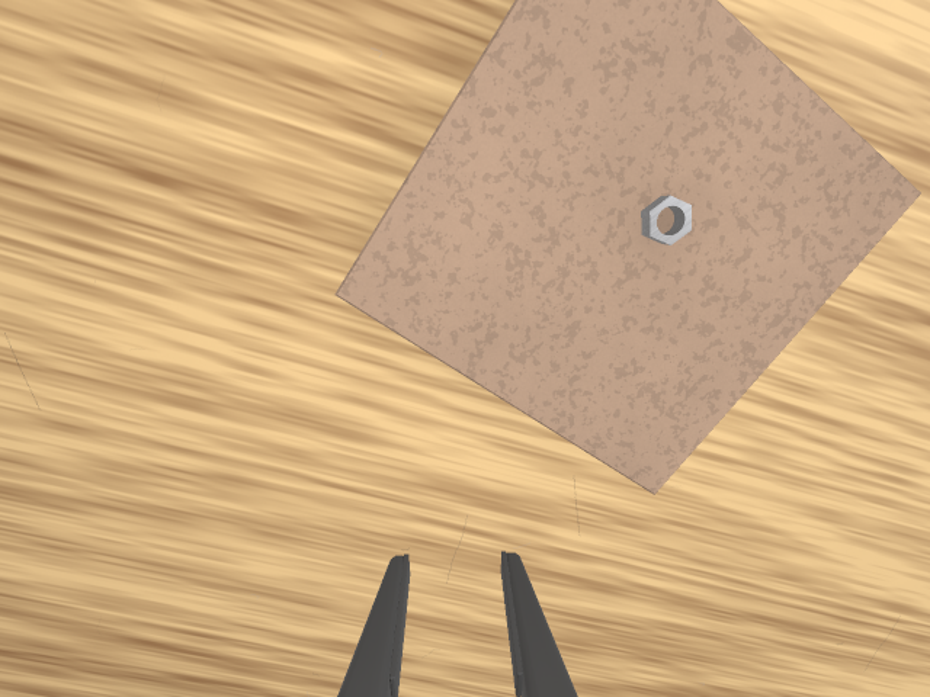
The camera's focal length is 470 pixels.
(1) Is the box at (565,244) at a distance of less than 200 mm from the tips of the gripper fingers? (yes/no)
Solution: yes
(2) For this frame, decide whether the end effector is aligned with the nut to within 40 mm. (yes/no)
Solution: no
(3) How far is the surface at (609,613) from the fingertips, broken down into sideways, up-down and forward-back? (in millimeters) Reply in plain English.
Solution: The move that takes the tool tip to the surface at (609,613), in its own frame, is 89 mm right, 155 mm down and 108 mm forward.
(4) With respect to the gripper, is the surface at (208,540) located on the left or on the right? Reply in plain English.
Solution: To reach the surface at (208,540), the hand has to go left.
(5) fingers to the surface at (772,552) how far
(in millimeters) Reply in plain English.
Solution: From the fingertips, the distance to the surface at (772,552) comes to 242 mm.
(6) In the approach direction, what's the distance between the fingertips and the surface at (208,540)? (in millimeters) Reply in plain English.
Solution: Counting only the direction the gripper points, the surface at (208,540) is ahead of the jaw tips by 109 mm.
